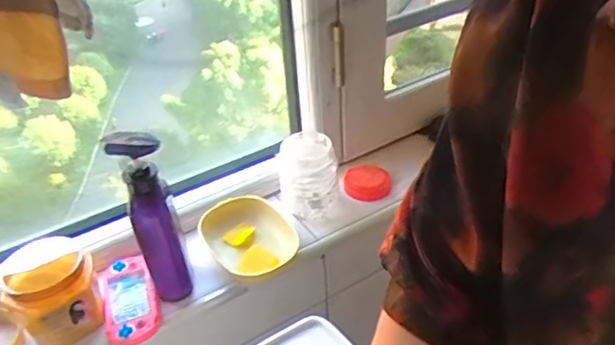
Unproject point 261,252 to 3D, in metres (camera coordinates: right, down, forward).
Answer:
(-0.063, 0.109, 0.749)

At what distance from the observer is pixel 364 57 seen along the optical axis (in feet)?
2.644

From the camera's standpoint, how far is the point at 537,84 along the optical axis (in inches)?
9.69

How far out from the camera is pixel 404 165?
93.0cm

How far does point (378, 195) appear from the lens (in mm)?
818

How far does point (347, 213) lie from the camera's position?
0.821 m

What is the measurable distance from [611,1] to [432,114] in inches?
28.76

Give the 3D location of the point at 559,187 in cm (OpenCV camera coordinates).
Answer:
(11.9, 0.7, 25.7)

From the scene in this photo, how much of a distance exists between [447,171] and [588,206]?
0.355 feet

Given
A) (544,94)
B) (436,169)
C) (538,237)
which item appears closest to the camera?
(544,94)

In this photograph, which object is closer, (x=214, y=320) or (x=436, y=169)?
(x=436, y=169)

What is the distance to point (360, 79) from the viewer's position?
0.820 metres

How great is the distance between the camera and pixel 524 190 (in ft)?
0.879

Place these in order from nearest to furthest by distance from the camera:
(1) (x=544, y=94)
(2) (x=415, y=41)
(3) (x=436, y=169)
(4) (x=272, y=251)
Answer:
(1) (x=544, y=94), (3) (x=436, y=169), (4) (x=272, y=251), (2) (x=415, y=41)

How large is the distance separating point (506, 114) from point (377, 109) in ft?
1.910

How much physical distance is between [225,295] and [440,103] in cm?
49.4

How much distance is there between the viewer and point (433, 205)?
0.356 meters

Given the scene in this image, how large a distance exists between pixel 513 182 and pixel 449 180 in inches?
3.25

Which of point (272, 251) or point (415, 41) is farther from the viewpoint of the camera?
point (415, 41)

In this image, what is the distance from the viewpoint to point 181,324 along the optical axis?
0.679 m

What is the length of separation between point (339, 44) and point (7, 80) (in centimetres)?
45.0

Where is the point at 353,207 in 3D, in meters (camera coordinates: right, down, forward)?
(0.069, 0.054, 0.831)

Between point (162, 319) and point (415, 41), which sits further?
point (415, 41)
